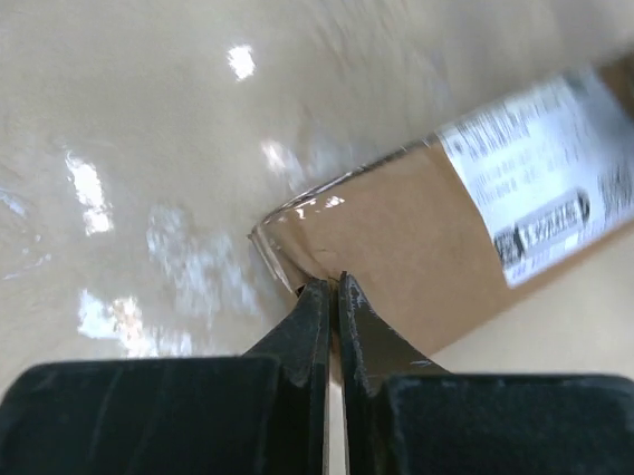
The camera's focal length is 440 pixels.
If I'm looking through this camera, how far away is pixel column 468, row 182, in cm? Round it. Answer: 16 cm
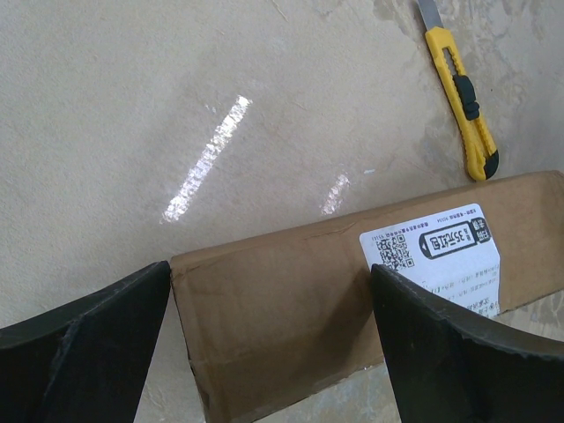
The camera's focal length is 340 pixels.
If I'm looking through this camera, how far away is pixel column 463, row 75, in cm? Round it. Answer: 27 cm
